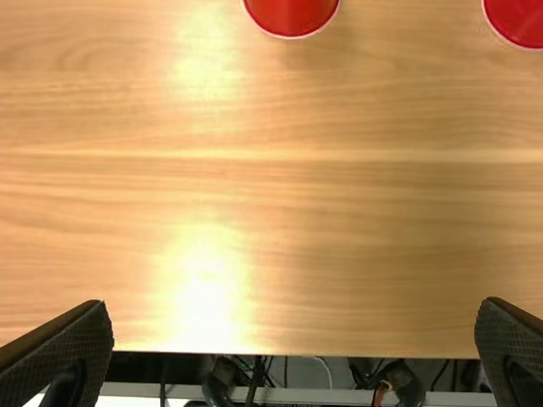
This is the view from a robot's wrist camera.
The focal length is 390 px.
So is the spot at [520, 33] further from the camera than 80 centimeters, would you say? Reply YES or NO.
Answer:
NO
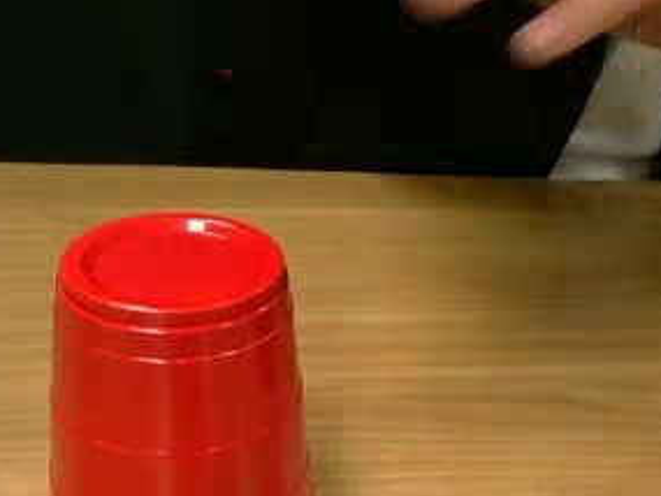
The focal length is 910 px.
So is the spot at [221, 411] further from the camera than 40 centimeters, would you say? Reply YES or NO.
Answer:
NO
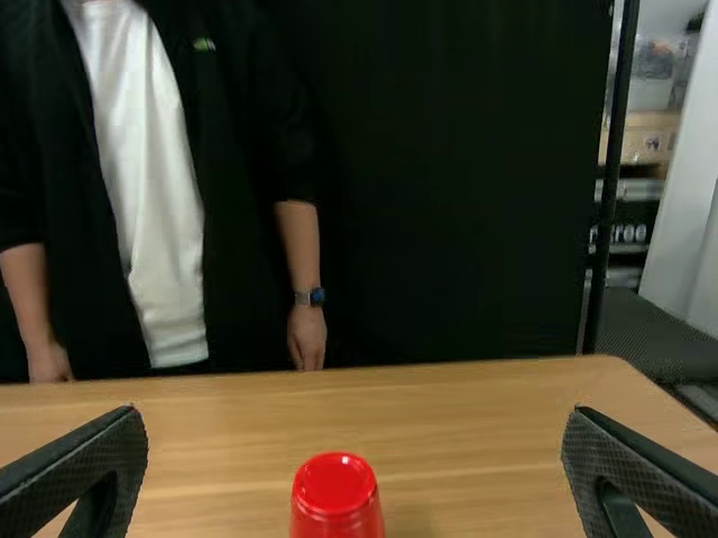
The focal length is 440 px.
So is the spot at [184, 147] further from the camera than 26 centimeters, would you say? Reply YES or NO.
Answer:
YES
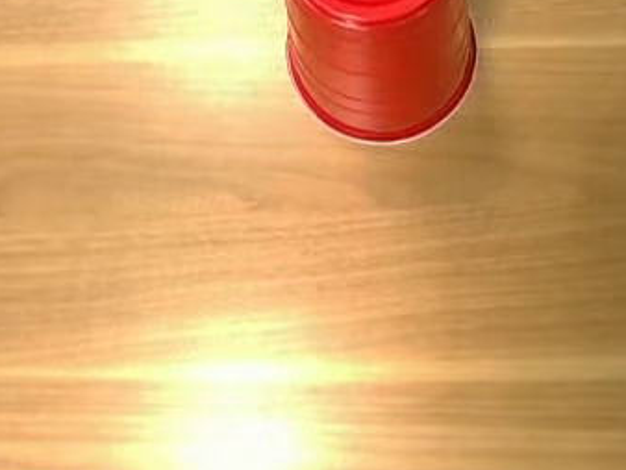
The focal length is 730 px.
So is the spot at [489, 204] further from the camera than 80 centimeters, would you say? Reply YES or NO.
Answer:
NO
